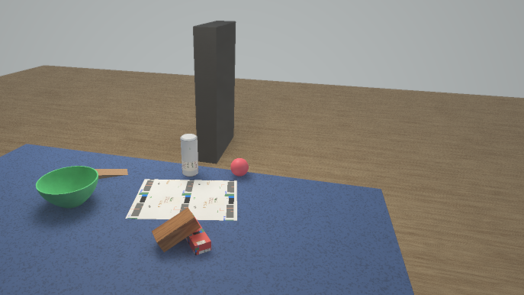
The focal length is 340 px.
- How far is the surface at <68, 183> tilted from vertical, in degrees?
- 37°
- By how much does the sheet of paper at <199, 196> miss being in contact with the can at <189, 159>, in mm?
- 17mm
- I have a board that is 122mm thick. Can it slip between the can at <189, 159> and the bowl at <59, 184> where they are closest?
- yes
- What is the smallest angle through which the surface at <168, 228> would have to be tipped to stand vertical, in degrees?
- 67°
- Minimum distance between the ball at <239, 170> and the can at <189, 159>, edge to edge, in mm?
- 108mm
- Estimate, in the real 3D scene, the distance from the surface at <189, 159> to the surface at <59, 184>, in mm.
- 386mm
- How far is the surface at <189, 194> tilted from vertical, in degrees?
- 90°
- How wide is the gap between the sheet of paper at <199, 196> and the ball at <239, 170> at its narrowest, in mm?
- 19mm
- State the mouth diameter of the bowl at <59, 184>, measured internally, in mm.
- 151mm
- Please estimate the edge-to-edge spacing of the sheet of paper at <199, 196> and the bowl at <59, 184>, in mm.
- 112mm
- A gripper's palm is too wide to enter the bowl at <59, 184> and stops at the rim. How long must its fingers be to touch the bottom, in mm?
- 68mm
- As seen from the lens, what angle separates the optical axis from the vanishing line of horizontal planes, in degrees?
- 24°
